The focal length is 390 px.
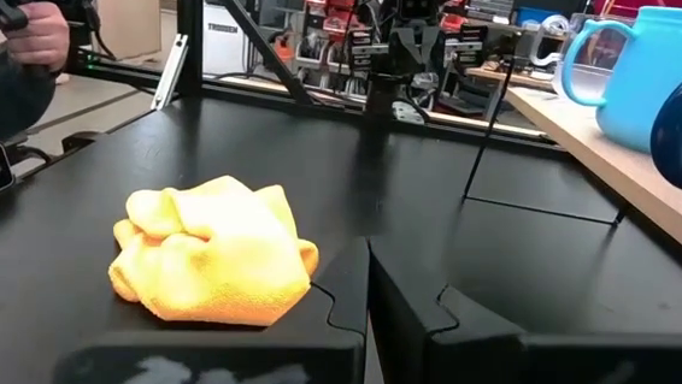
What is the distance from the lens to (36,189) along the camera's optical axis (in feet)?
1.255

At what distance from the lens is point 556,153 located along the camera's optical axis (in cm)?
75.0

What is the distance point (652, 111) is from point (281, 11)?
3.445 m

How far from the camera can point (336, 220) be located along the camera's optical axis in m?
0.422

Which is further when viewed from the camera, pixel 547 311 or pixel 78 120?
pixel 78 120

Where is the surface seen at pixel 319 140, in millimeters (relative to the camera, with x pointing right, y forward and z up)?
(-35, 631, 84)

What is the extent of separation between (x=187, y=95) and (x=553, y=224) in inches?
25.72

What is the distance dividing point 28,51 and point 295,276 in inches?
16.39

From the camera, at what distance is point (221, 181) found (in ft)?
1.255

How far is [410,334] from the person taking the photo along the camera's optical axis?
67mm

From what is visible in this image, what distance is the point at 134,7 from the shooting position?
10.547ft

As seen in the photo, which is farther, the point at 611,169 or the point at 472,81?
the point at 472,81

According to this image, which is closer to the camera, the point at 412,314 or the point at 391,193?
the point at 412,314

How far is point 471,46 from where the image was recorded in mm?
526

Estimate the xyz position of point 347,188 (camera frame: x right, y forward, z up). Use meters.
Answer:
(0.008, 0.496, 0.005)

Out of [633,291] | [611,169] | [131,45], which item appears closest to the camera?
[611,169]

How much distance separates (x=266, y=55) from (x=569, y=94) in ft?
1.814

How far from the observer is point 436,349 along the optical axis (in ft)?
0.185

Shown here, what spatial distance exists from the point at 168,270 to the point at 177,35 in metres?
0.585

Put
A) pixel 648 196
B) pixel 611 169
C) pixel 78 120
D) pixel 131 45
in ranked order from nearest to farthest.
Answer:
pixel 648 196 < pixel 611 169 < pixel 78 120 < pixel 131 45

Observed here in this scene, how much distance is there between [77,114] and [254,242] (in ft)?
10.639

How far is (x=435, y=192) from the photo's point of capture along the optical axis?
1.727 feet

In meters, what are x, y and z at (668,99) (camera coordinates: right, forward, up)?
(0.141, 0.171, 0.040)
